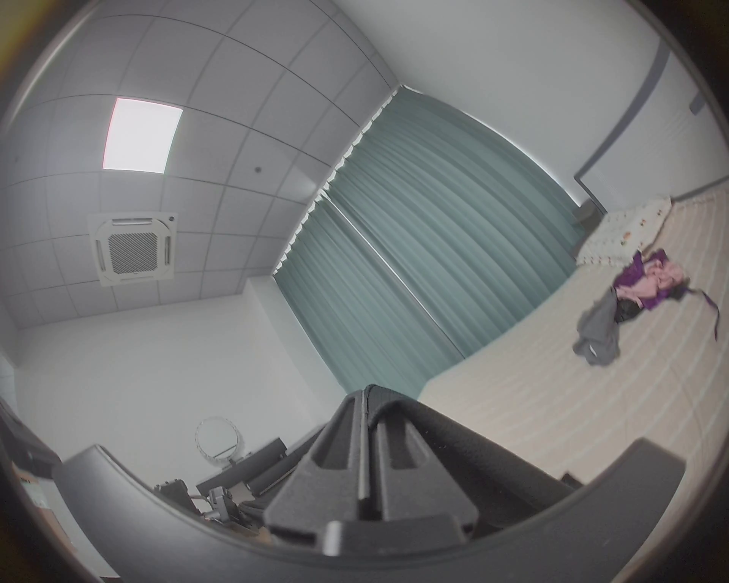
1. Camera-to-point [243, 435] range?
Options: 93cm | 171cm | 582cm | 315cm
171cm
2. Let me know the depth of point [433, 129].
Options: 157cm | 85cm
157cm
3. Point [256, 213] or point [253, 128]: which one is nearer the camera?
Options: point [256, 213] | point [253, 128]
point [253, 128]
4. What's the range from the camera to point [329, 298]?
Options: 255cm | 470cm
255cm
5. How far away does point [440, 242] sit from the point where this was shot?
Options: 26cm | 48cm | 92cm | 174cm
174cm
